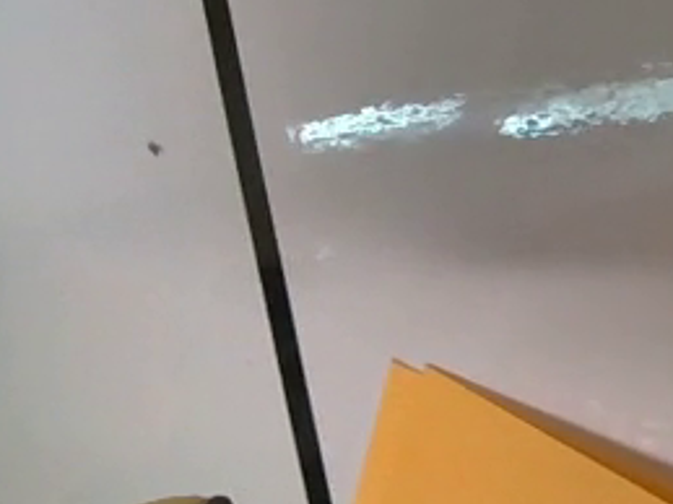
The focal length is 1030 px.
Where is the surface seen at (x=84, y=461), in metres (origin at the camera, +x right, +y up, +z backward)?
(-0.036, -0.030, -0.162)

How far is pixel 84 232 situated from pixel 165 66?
29 millimetres

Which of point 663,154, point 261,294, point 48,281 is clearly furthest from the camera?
point 48,281

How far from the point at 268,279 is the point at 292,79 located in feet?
0.086

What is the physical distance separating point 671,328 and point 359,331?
0.039m

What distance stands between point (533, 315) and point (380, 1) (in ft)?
0.130

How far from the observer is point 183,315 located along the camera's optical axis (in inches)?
5.66

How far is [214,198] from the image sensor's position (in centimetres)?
13.6

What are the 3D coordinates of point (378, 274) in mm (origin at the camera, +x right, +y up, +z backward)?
(5, -3, -125)

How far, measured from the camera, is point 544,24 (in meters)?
0.106

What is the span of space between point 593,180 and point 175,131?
2.23 inches

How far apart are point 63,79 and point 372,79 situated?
1.89 inches

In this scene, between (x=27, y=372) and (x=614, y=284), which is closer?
(x=614, y=284)

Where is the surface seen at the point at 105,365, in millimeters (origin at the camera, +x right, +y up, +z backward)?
(-32, -16, -154)

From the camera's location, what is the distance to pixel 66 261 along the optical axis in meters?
0.153

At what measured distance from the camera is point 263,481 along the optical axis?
0.471ft

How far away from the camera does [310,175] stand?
127 millimetres

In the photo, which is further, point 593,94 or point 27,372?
point 27,372

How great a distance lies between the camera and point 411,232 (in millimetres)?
121

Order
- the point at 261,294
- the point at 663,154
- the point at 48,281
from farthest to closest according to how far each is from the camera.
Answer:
the point at 48,281 > the point at 261,294 > the point at 663,154

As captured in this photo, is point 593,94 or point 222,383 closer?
point 593,94

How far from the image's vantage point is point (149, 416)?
0.499 feet

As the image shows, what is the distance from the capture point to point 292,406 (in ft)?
0.452
